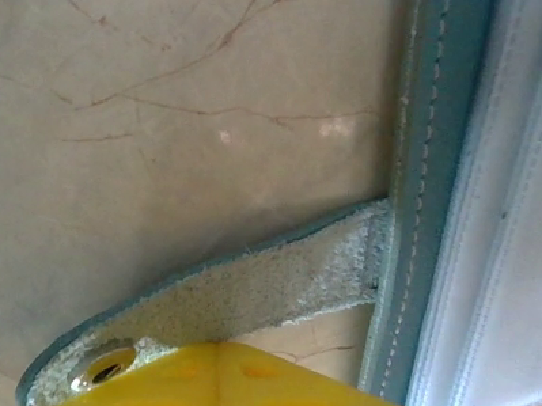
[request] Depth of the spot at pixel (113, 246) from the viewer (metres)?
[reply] 0.074 metres.
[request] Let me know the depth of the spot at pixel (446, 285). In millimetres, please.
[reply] 92 millimetres.
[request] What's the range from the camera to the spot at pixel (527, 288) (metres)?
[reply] 0.099 metres.
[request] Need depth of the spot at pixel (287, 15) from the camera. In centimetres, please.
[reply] 6.6 centimetres.
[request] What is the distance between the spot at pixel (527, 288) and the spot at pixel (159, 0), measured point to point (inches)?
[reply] 3.2 inches.
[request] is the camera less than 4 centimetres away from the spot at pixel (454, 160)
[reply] No.
